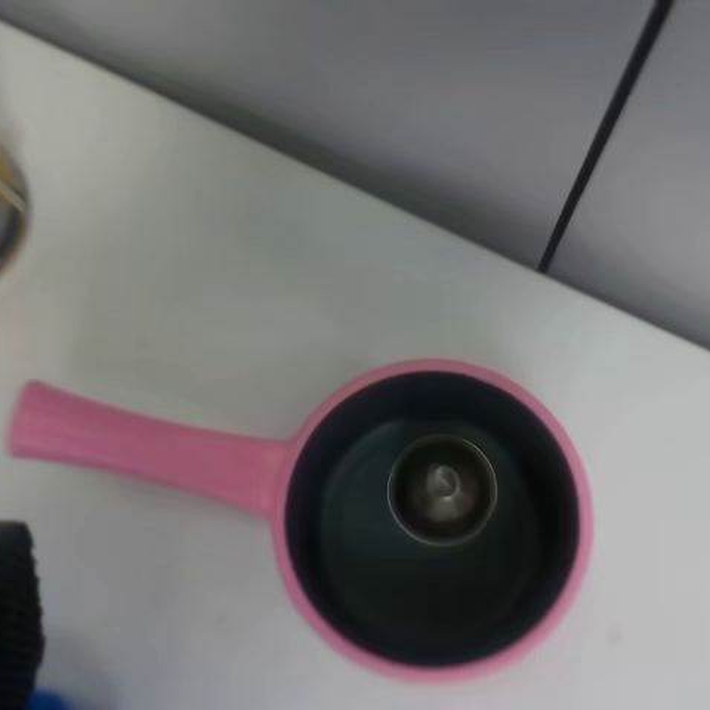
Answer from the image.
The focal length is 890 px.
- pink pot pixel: 570,579
